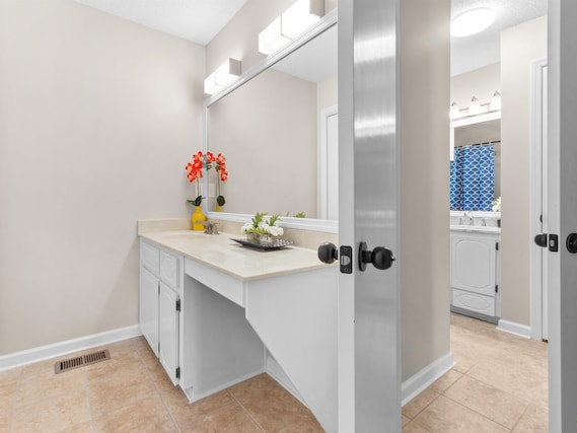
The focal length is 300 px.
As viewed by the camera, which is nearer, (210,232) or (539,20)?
(539,20)

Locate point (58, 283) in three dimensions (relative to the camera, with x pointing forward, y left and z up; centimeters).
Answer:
(200, 160, -47)

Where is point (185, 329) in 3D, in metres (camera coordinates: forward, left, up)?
(1.49, 0.53, -0.57)

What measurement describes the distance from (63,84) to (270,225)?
1760 mm

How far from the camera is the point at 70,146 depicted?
80.0 inches

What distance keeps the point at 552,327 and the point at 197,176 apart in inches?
90.7

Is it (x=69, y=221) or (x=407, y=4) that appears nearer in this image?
(x=407, y=4)

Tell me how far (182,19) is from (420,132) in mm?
2018

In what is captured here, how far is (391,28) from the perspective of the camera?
80 cm

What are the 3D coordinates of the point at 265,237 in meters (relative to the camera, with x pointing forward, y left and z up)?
(1.77, 0.14, -0.13)

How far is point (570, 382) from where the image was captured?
753mm

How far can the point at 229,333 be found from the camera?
1.64m

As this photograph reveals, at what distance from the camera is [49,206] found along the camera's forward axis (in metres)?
1.97

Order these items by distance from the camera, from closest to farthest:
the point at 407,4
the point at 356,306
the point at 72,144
the point at 356,306
the point at 407,4
the point at 72,144

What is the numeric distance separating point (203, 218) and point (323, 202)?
4.37ft

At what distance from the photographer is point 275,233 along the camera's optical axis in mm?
1627

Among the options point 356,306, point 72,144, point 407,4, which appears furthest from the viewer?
point 72,144

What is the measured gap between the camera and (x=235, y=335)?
1.67 meters

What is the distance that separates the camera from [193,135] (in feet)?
8.44

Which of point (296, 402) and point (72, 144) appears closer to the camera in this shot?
point (296, 402)

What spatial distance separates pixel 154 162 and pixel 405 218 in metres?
1.95

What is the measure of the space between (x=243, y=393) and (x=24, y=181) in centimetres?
192

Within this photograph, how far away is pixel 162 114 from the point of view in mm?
2414
